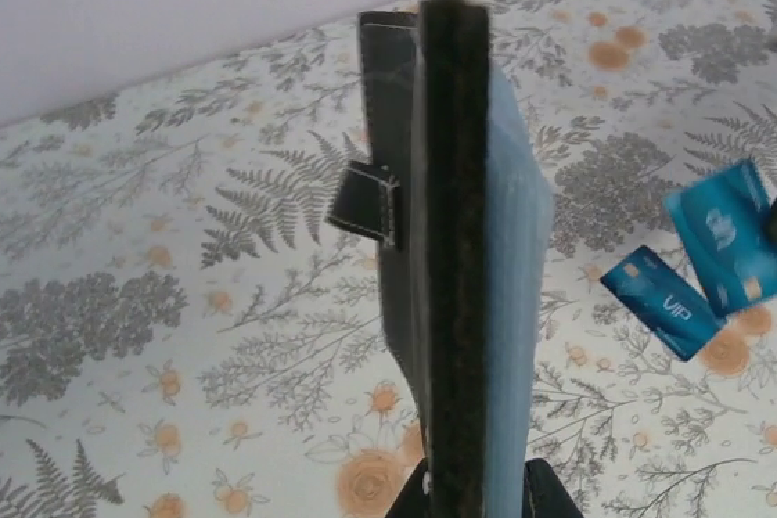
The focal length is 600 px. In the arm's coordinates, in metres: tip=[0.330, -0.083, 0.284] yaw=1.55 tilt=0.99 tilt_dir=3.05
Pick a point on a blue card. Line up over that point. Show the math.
Blue card: at (743, 265)
Where the gripper would land: (486, 490)
Error right in the picture ≈ 0.167 m
Error up in the picture ≈ 0.162 m
Picture right, in the arm's axes = (cos(yaw), sin(yaw)) = (cos(1.55), sin(1.55)) = (0.021, 1.000)
Picture up, in the arm's axes = (-sin(yaw), cos(yaw)) = (-1.000, 0.021)
Move = error right × picture right + error up × picture up = 0.167 × (0.021, 1.000) + 0.162 × (-1.000, 0.021) = (-0.158, 0.170) m
New position = tip + move = (0.330, -0.083) + (-0.158, 0.170) = (0.172, 0.087) m
Distance to move = √((-0.158)² + 0.170²) = 0.232 m
Already lined up (within 0.02 m)? 0.232 ≥ 0.02, so no
